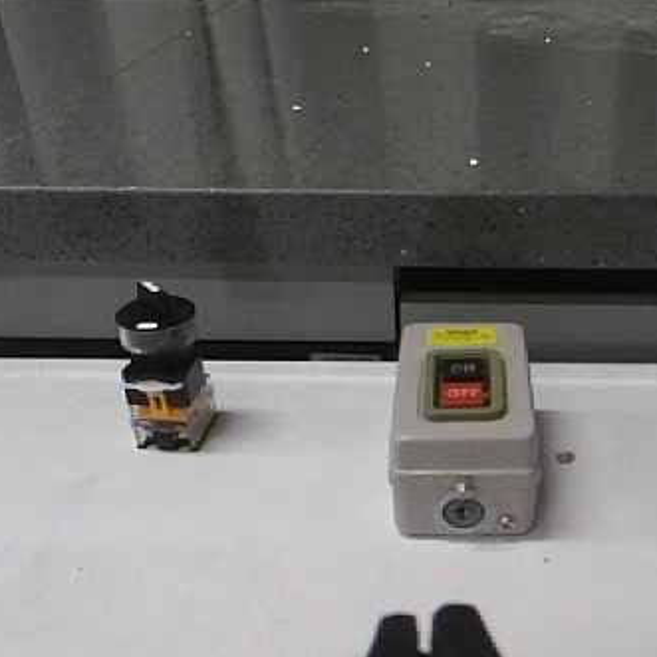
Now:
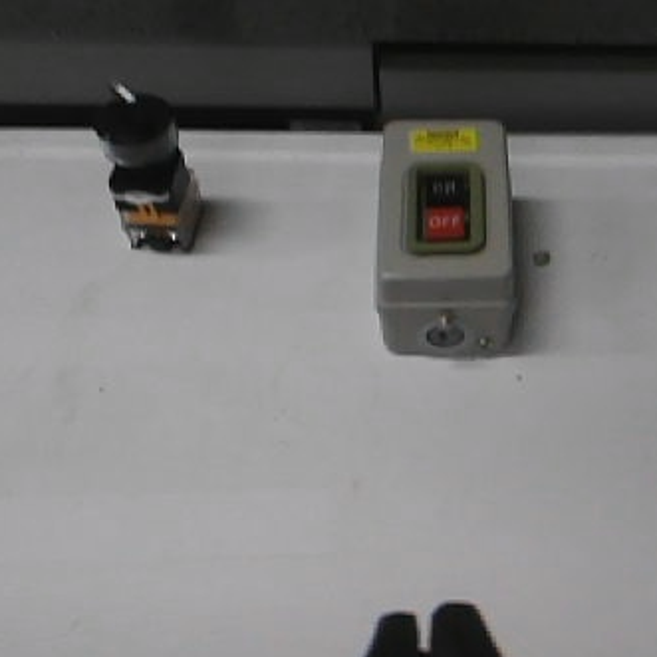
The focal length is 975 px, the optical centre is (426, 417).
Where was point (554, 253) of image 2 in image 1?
[579, 453]
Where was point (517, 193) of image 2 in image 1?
[539, 406]
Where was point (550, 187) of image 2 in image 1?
[573, 402]
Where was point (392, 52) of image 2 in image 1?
[413, 286]
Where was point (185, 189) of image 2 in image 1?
[199, 388]
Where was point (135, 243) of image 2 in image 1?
[142, 443]
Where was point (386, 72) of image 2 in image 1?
[406, 303]
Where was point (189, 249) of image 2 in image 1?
[197, 448]
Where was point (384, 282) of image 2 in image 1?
[398, 445]
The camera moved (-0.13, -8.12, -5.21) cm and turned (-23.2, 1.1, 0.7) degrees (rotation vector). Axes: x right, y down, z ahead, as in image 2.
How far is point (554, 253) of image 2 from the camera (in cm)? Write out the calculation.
Same point in image 1: (579, 453)
Lens distortion: small
Without the rotation = (579, 453) rotated by (23.2, -1.1, -0.7) degrees = (568, 40)
Parallax in y = 40 - 253 = -213 px
Pixels from centre = 40 - 417 = -377 px
Depth = (focal length * move down - pixels from centre * move ahead) / parallax = (975 * (-8.12) - (-377) * (-5.21)) / (-213) = (-7917 - 1964.17) / (-213) = -9881.17 / (-213) = 46.4 cm
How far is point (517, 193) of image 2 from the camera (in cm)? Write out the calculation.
Same point in image 1: (539, 406)
Lens distortion: small
Without the rotation = (539, 406) rotated by (23.2, -1.1, -0.7) degrees = (527, -15)
Parallax in y = -15 - 193 = -208 px
Pixels from centre = -15 - 417 = -432 px
Depth = (focal length * move down - pixels from centre * move ahead) / parallax = (975 * (-8.12) - (-432) * (-5.21)) / (-208) = (-7917 - 2250.72) / (-208) = -10167.72 / (-208) = 48.9 cm
